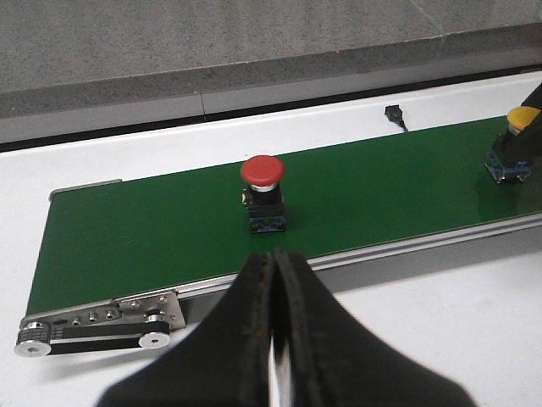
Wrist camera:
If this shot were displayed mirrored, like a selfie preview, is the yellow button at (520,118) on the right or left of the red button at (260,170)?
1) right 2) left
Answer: 2
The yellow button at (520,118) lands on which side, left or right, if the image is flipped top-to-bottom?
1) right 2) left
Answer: 1
